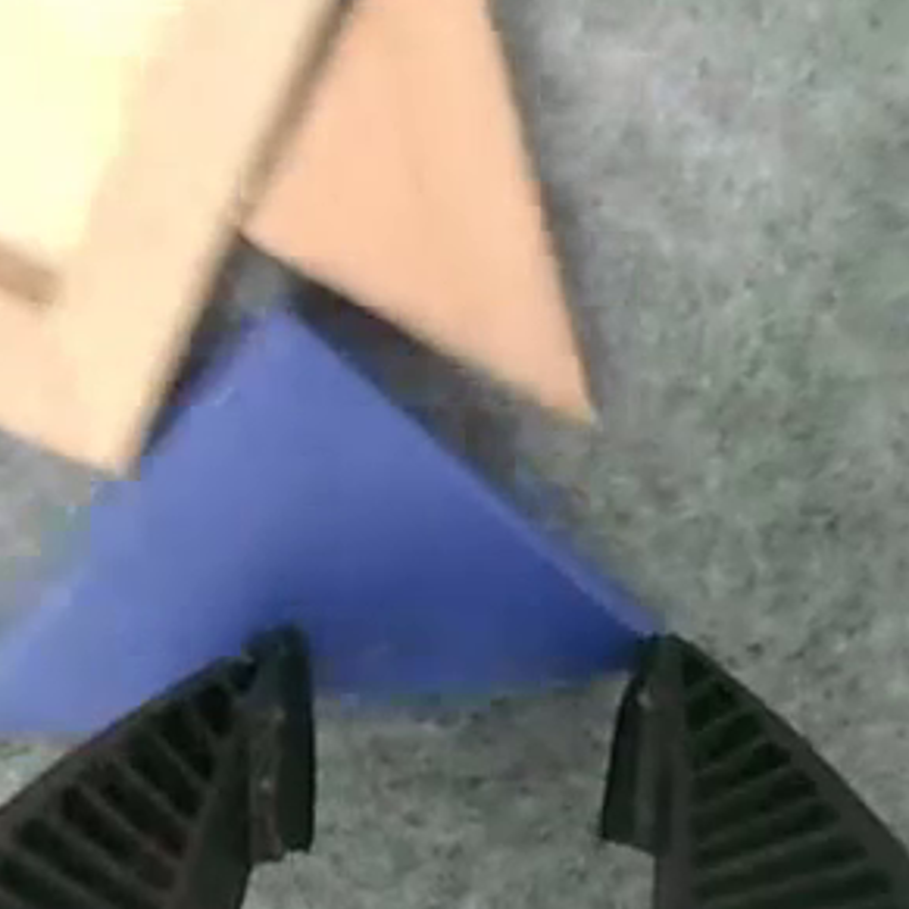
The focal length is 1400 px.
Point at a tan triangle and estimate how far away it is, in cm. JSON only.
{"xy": [404, 179], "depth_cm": 11.5}
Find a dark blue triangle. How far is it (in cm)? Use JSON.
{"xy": [298, 566], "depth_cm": 12.0}
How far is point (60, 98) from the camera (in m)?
0.12
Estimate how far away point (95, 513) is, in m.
0.12
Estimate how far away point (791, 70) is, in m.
0.12
